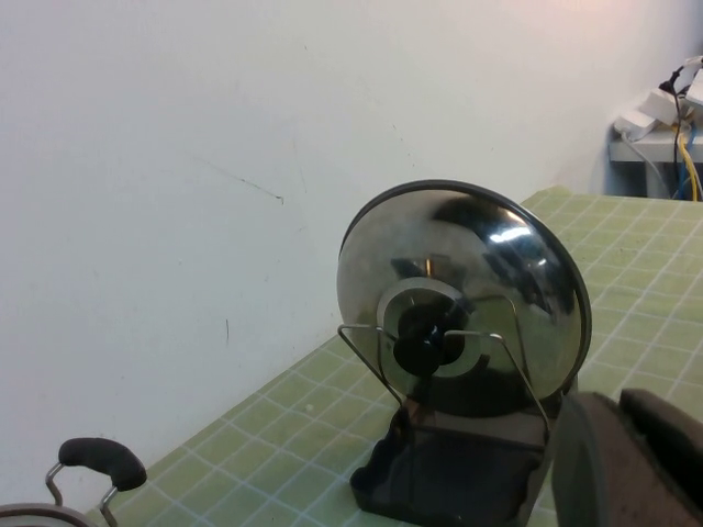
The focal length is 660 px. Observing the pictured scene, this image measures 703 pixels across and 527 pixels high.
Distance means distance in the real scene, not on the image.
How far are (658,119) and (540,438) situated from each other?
974 millimetres

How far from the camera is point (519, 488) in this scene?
53.7 cm

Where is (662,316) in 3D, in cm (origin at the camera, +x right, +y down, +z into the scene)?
(34.6, 4.9, 73.3)

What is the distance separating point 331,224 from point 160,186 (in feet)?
0.75

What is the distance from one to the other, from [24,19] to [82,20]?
4.4 centimetres

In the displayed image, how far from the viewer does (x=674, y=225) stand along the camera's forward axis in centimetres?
93.7

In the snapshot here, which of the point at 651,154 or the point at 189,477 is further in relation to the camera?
the point at 651,154

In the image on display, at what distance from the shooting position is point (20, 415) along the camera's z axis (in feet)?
1.79

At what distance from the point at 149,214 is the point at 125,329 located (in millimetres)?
107

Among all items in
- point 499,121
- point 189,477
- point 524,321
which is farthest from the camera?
point 499,121

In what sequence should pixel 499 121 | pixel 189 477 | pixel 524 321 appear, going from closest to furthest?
1. pixel 524 321
2. pixel 189 477
3. pixel 499 121

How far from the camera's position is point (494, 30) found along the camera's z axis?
91.2 cm

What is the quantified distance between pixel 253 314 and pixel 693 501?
2.118 feet

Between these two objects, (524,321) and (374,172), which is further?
(374,172)

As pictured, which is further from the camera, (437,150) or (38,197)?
(437,150)

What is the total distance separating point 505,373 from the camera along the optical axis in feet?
1.61

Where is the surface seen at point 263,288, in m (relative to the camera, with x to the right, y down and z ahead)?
(-0.091, 0.017, 0.709)

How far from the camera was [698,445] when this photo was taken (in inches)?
3.50

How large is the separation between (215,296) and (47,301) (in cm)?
16.7

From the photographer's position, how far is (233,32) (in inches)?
23.69

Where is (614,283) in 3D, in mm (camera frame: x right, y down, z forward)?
(330, 14, 824)

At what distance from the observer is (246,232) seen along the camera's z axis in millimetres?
674

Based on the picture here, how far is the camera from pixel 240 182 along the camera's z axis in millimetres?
653
